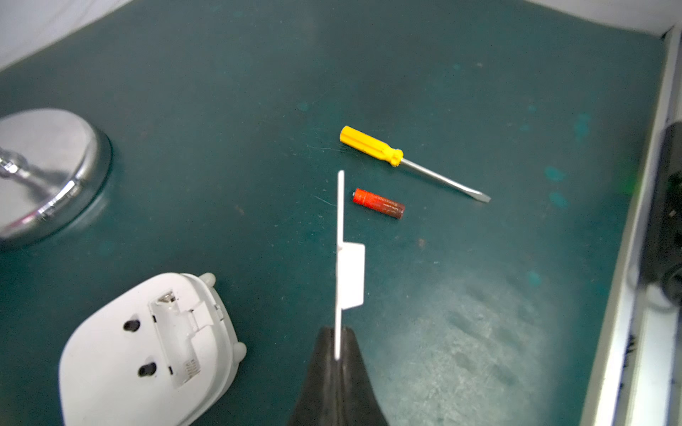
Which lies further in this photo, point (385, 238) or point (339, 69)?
point (339, 69)

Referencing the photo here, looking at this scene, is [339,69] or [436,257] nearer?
[436,257]

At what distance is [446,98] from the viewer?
289 millimetres

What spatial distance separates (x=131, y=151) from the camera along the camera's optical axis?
257mm

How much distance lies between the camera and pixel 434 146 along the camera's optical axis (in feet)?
0.85

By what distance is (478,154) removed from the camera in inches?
10.03

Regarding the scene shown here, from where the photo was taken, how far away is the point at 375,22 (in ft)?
1.16

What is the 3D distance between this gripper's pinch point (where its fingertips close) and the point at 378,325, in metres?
0.11

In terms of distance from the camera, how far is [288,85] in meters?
0.30

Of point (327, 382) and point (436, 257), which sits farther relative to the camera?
point (436, 257)

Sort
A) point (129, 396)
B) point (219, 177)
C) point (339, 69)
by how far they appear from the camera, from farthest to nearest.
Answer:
point (339, 69)
point (219, 177)
point (129, 396)

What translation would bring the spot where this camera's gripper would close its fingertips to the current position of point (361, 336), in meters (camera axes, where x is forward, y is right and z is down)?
(0.090, 0.018, 0.044)

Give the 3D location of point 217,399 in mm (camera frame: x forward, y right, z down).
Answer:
(154, -78, 116)

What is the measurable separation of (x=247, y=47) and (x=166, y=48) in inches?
4.34

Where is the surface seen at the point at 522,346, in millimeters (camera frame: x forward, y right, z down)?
(183, 141, 100)

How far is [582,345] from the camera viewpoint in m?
0.18

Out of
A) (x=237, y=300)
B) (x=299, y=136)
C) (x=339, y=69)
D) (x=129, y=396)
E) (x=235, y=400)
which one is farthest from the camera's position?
(x=339, y=69)

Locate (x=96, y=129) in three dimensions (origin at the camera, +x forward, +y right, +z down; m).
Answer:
(0.252, -0.257, -0.077)

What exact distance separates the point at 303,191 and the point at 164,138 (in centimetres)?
16.9

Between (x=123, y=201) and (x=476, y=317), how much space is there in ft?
1.10

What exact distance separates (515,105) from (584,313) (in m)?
0.21

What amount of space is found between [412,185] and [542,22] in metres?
0.35

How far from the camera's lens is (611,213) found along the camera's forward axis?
22.6cm

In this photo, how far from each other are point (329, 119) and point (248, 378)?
0.793 feet

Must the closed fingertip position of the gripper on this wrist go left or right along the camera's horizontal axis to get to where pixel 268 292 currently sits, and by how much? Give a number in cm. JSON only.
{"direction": "left", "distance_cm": 5.8}

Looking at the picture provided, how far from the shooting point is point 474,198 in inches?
9.18

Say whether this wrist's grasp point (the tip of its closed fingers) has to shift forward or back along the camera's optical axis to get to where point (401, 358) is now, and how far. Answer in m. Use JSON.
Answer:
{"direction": "forward", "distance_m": 0.085}
